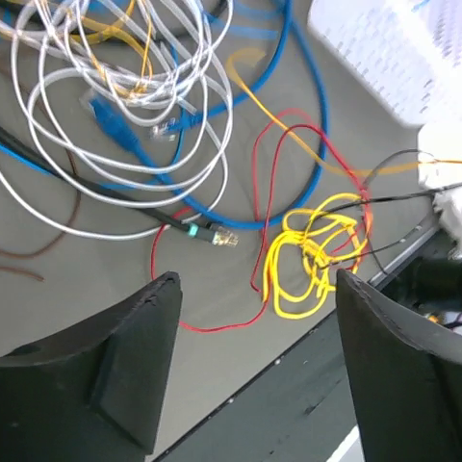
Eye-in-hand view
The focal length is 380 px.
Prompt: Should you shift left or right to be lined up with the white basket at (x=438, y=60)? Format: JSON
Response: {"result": "right"}

